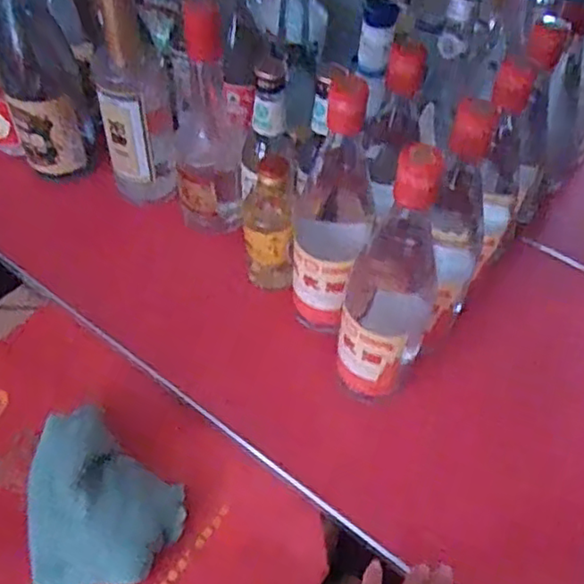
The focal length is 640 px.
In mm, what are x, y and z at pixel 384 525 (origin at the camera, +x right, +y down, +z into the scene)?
(87, 219, 602)

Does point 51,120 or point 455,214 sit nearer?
point 455,214

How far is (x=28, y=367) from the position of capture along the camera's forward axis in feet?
2.003

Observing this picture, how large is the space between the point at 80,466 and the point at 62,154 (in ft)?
1.259

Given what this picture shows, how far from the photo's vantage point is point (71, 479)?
495mm

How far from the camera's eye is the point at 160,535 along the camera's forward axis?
0.522 metres

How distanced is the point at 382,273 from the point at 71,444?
0.279 meters

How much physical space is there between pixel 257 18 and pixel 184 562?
516mm

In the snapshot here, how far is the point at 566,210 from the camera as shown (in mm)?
811

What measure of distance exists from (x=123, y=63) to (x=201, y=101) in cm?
9.0

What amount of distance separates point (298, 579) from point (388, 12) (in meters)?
0.510

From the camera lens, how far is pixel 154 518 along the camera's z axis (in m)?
0.524

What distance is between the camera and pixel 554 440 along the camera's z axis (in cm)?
60.3

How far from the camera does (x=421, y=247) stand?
1.568ft

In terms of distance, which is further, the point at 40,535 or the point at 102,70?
the point at 102,70

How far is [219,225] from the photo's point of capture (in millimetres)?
721

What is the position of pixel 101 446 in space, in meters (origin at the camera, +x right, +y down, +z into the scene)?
(-0.155, 0.126, 0.521)

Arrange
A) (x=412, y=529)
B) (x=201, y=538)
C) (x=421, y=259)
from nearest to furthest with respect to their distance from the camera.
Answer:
(x=421, y=259) < (x=201, y=538) < (x=412, y=529)

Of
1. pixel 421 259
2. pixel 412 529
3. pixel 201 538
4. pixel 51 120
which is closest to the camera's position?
pixel 421 259

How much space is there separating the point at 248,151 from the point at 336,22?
0.206m

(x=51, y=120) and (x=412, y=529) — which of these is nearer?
(x=412, y=529)

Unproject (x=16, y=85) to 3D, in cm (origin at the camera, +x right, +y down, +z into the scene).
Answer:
(-29.1, -21.8, 67.1)

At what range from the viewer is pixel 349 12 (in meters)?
0.720
